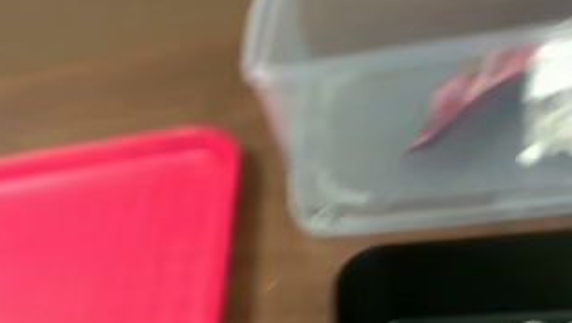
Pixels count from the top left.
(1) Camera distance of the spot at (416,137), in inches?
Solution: Around 12.3 in
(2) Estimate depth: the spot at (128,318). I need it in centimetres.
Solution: Around 31.2 cm
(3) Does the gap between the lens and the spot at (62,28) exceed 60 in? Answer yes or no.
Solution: No
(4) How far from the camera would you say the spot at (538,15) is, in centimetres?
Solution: Around 44.4 cm
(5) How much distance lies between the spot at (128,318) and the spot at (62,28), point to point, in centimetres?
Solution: Around 39.8 cm
